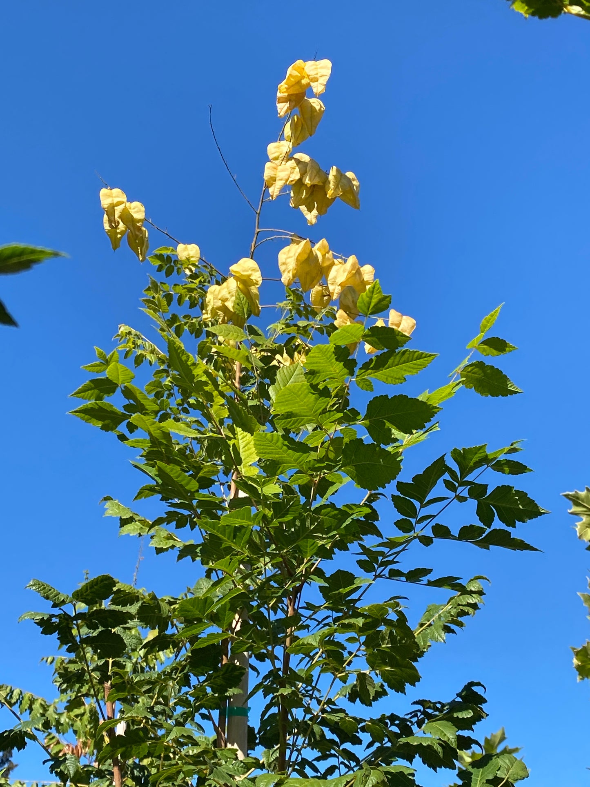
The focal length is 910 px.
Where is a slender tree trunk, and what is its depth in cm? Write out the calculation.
Position in the image: (238, 658)
Endpoints: (238, 362), (241, 759)
Span in pixels = sqrt((241 - 238)^2 + (759 - 362)^2) = 397 px
Real span: about 38.6 cm
Depth = focal length * real span / span in pixels = 910 * 38.6 / 397 = 88.5 cm
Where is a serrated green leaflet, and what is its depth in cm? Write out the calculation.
Position in the image: (396, 365)
Endpoints: (357, 374), (436, 356)
Span in pixels = sqrt((436 - 357)^2 + (374 - 356)^2) = 81 px
Real span: about 6.3 cm
Depth = focal length * real span / span in pixels = 910 * 6.3 / 81 = 70.8 cm
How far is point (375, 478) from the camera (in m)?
0.716
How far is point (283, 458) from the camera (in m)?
0.726
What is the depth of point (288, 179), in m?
1.060
